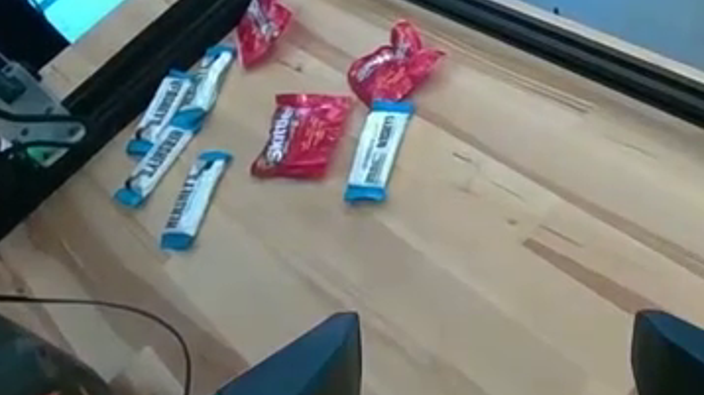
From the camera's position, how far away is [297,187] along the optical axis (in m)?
0.525

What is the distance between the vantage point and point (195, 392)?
45.7 cm

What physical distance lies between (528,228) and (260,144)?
25.5cm

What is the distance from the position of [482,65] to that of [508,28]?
3.7 cm

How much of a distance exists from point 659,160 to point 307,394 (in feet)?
1.305

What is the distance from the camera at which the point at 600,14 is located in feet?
5.540

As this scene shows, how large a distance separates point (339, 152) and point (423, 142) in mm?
73

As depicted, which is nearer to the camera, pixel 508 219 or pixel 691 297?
pixel 691 297

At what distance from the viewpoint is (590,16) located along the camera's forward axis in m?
1.695

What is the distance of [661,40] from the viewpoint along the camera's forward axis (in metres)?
1.551

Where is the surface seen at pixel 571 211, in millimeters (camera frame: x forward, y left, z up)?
(415, -148, -9)

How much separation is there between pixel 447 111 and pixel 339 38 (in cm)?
15.4

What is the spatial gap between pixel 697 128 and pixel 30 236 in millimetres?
568

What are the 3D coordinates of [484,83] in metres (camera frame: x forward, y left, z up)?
(0.507, -0.108, 0.092)

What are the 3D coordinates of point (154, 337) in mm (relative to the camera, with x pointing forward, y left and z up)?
(498, 145, -105)

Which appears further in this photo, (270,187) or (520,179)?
(270,187)

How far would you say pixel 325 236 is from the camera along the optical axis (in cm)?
48.6

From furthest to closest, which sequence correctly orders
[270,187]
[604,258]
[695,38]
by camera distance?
[695,38] > [270,187] > [604,258]

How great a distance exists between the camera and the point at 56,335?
21.26 inches

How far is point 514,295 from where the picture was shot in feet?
1.306

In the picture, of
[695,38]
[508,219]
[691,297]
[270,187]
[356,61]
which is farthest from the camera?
[695,38]

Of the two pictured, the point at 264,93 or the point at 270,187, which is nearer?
the point at 270,187

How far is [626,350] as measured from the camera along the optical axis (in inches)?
13.82
